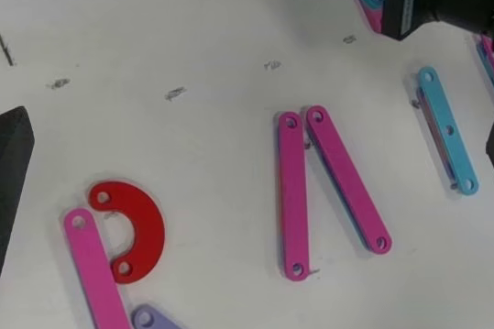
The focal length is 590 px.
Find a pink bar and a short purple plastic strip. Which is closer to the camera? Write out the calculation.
Pink bar: pixel (290, 133), depth ~ 46.2 cm
Short purple plastic strip: pixel (157, 327), depth ~ 39.8 cm
Depths: 39.8 < 46.2
Answer: short purple plastic strip
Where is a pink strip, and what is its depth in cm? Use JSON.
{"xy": [87, 249], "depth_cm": 38.8}
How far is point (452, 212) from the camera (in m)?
0.515
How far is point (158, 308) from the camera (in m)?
0.408
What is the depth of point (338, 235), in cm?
47.0
